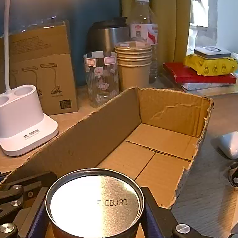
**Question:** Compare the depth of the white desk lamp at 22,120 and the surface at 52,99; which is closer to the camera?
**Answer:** the white desk lamp at 22,120

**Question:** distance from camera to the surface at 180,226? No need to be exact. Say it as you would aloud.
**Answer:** eight centimetres

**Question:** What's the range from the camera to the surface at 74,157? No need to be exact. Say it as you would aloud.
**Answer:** twenty-one centimetres

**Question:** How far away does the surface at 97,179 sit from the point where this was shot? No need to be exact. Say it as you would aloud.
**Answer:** eleven centimetres

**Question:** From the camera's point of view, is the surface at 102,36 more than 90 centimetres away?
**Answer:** no

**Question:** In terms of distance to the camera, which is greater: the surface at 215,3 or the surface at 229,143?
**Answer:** the surface at 215,3

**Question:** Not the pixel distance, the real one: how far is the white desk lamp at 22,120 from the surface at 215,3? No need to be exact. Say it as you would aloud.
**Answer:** two hundred forty-three centimetres

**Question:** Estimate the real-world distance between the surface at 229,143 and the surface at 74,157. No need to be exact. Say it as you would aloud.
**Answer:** twenty-one centimetres

